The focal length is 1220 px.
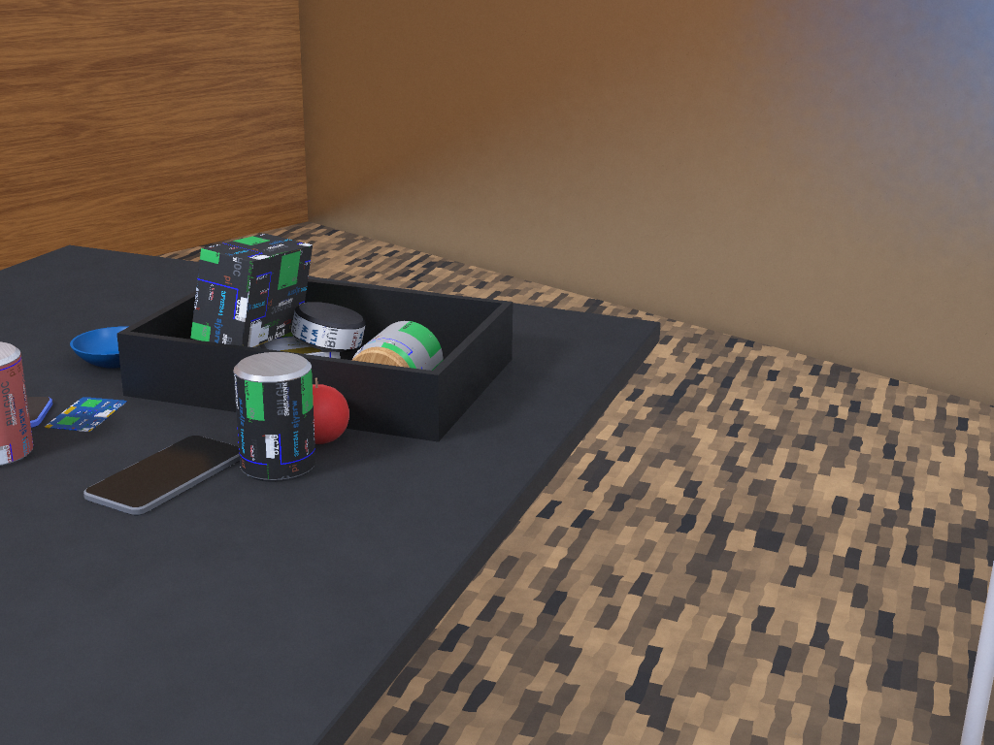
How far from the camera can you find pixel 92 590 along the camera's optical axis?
3.278ft

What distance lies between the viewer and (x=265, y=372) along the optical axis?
115.6cm

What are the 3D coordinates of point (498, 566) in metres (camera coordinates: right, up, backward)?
(0.003, -0.385, -2.435)

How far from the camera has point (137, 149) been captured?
4.313 m

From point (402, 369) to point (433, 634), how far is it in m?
1.052

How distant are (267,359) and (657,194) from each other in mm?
2752

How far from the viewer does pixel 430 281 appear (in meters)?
4.223

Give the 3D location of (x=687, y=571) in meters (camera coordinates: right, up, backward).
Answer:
(0.377, -0.395, -2.423)

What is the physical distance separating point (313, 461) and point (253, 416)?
0.081 m

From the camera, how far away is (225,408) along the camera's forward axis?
1348 mm

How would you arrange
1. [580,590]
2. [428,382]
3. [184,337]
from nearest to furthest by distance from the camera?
[428,382] < [184,337] < [580,590]

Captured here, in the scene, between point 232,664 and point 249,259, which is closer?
point 232,664

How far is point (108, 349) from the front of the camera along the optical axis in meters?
1.508

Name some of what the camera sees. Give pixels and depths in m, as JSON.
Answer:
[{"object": "box", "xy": [249, 289], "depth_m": 1.340}, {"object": "can", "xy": [328, 327], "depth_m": 1.418}]

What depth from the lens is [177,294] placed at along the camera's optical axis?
5.701 ft

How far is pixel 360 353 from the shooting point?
4.291ft

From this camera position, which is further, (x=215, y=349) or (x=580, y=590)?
(x=580, y=590)

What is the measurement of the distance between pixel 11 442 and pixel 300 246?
408mm
